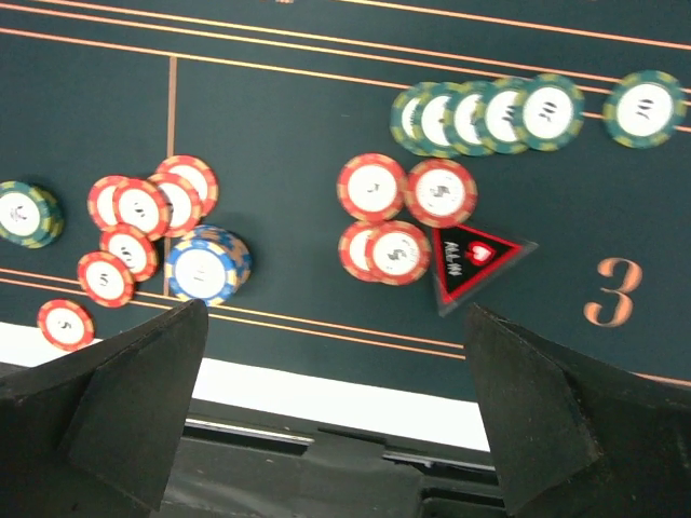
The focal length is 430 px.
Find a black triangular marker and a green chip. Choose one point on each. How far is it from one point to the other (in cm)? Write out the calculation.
Black triangular marker: pixel (471, 256), depth ≈ 25.3 cm
Green chip: pixel (644, 110), depth ≈ 22.9 cm
Offset across the image ≈ 11.8 cm
Depth offset = 25.3 − 22.9 = 2.4 cm
Straight-line distance = √(offset across the image² + depth offset²) = √(11.8² + 2.4²) = 12.0 cm
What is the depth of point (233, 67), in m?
0.24
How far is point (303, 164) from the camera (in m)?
0.25
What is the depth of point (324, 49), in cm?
23.4
